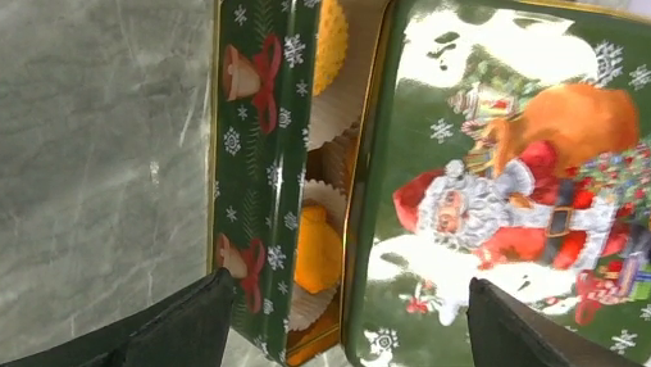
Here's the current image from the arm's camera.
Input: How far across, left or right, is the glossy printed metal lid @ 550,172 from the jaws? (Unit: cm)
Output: Around 8.3 cm to the right.
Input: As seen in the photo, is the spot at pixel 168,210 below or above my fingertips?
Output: The spot at pixel 168,210 appears above the fingertips in the photo.
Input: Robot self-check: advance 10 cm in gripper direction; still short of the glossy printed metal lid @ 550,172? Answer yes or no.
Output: No.
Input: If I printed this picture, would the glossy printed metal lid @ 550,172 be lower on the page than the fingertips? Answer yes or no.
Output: No.
